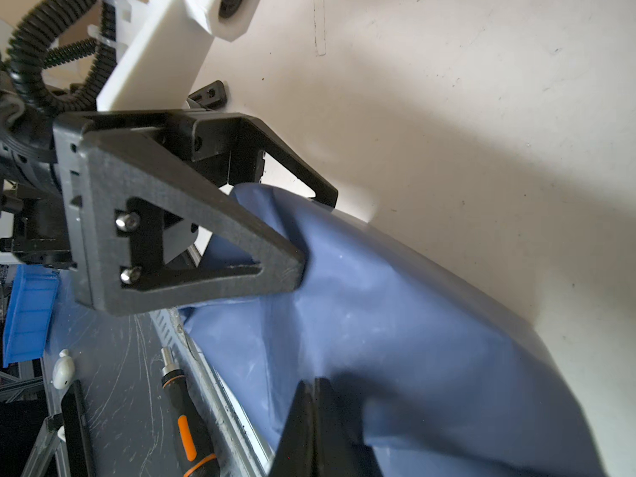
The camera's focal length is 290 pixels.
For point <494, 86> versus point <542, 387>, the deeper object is point <494, 86>.
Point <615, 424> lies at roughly 15 centimetres from the camera.
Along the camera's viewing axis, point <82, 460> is 47 centimetres out.
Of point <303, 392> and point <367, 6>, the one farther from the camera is point <367, 6>.
